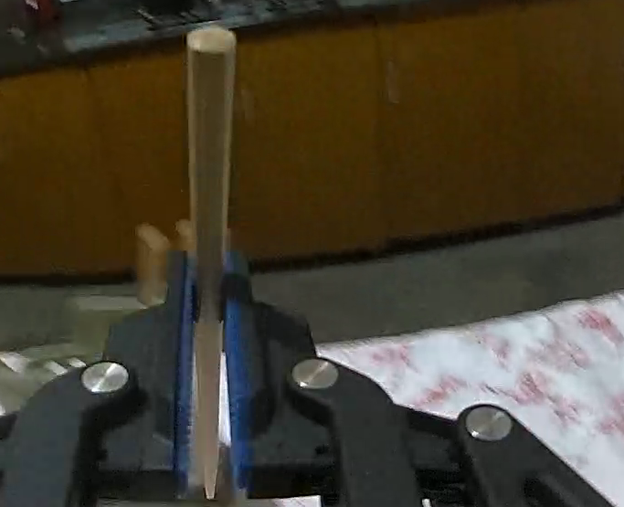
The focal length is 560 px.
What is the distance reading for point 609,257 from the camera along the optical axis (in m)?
1.522

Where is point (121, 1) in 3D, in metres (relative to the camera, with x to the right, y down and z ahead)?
(-0.660, -0.877, 1.743)

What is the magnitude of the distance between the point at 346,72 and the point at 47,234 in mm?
1015

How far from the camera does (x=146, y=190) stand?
59.91 inches

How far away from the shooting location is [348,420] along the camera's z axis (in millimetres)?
78

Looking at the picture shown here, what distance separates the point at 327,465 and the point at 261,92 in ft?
4.581

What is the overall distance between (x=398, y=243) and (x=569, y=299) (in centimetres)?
53.6

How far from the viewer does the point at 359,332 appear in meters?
1.419

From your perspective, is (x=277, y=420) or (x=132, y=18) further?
(x=132, y=18)

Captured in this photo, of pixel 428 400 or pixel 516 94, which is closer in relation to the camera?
pixel 428 400

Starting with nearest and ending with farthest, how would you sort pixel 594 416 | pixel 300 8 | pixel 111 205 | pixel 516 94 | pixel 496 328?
1. pixel 594 416
2. pixel 496 328
3. pixel 300 8
4. pixel 516 94
5. pixel 111 205

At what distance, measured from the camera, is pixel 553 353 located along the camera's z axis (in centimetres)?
45.7

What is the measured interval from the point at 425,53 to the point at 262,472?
142.4 cm

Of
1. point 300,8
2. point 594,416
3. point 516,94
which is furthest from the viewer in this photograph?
point 516,94

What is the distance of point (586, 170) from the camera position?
5.122 ft

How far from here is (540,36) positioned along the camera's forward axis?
1.347 m

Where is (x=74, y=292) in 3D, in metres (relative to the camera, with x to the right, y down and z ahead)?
(-0.741, 0.146, 1.674)

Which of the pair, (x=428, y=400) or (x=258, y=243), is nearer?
(x=428, y=400)

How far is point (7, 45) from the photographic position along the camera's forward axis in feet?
5.023

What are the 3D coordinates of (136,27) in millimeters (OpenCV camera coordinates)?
(-476, -615, 1398)

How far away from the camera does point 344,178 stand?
5.027 feet

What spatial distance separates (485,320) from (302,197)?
0.602 metres
